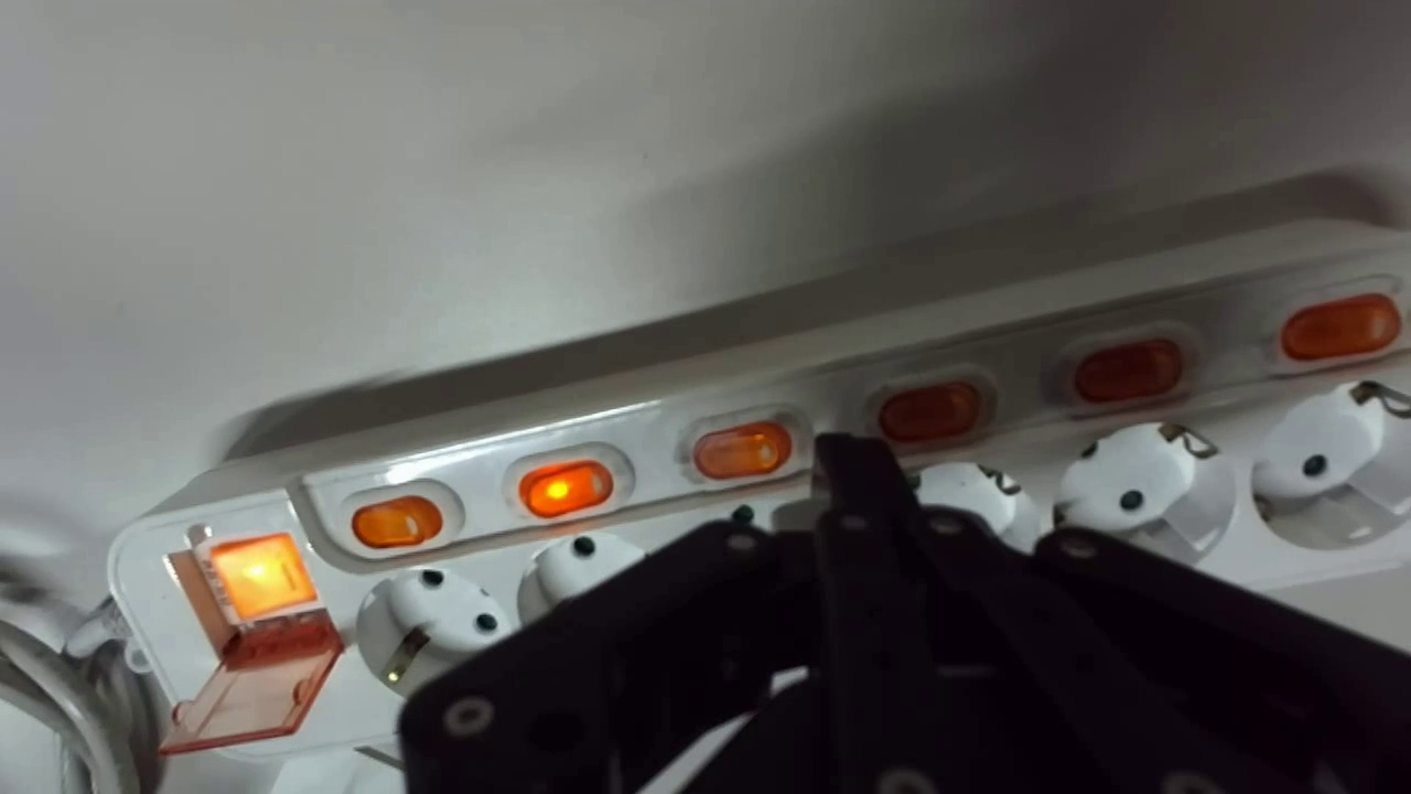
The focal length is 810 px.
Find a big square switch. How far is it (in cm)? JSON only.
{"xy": [261, 576], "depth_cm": 19.9}
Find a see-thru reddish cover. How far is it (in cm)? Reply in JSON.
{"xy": [259, 689], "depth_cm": 19.2}
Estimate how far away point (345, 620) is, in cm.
19.7
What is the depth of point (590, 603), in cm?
10.4
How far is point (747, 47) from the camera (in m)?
0.186
